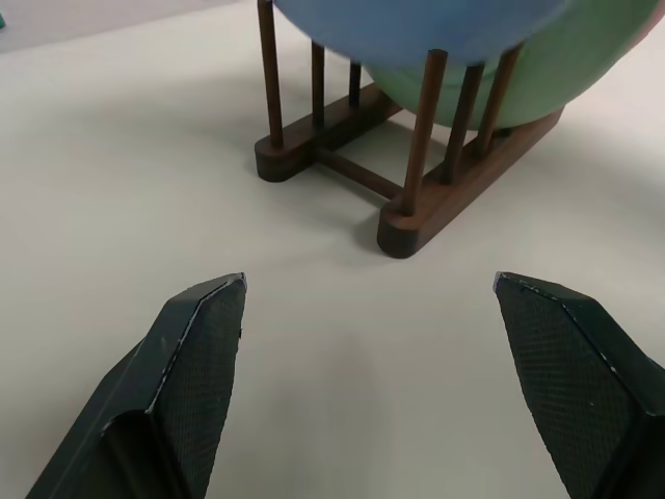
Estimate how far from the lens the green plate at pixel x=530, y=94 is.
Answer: 221 mm
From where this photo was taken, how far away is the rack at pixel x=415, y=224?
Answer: 199 mm
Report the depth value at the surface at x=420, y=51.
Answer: 163 mm
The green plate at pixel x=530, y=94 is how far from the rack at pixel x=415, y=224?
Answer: 101 mm
